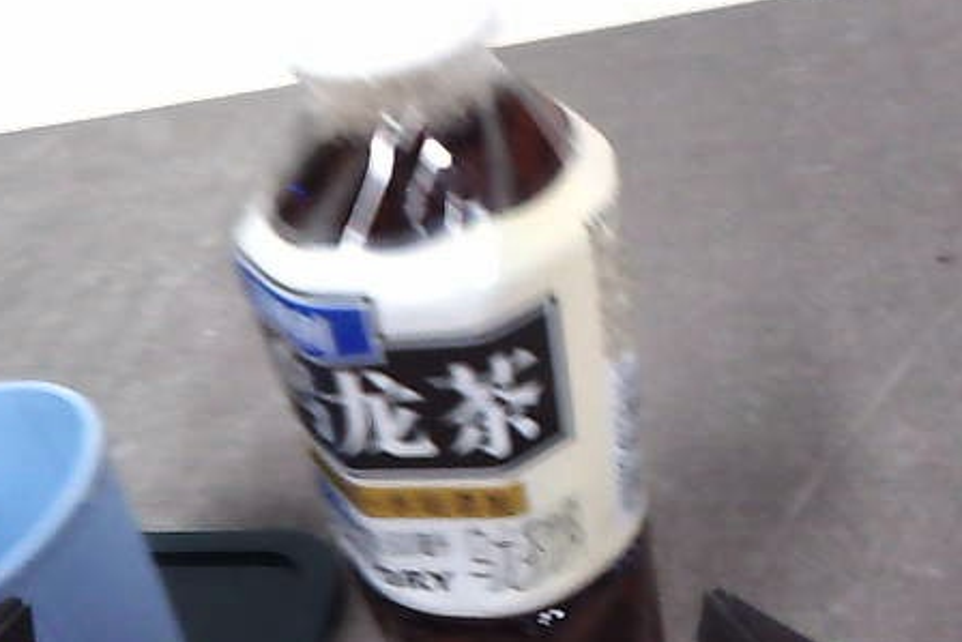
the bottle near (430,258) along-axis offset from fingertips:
1.5 centimeters.
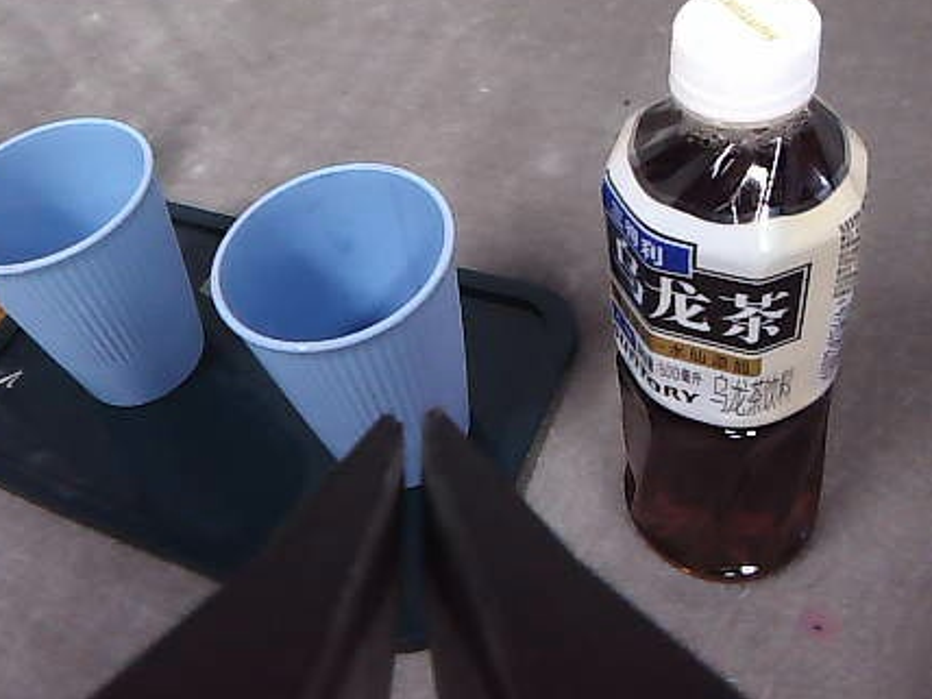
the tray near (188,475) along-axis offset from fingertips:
22.6 centimeters.
